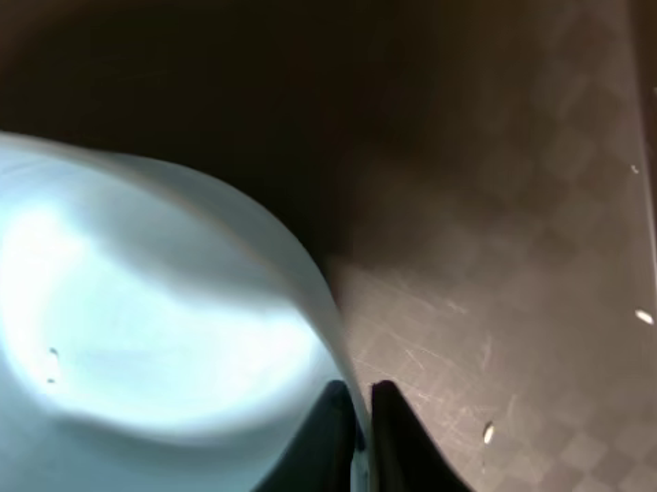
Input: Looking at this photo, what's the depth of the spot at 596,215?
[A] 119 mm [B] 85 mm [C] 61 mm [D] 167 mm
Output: A
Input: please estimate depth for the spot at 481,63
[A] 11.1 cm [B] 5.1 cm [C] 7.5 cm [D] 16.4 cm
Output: A
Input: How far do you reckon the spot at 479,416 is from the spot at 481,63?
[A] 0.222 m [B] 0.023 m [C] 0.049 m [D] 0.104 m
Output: D
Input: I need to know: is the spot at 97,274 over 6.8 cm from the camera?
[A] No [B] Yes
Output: B
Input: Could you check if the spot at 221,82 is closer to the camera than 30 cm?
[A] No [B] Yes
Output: B
